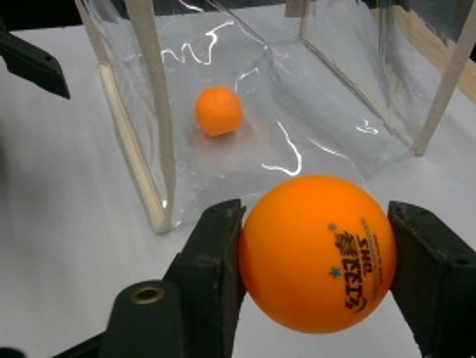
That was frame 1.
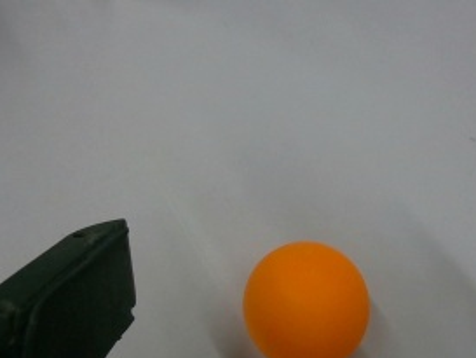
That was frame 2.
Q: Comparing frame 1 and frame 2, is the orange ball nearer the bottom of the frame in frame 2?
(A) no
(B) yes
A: (B) yes
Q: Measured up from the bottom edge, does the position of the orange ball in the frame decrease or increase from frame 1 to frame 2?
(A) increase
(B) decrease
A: (B) decrease
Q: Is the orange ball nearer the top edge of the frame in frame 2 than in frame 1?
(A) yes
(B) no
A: (B) no
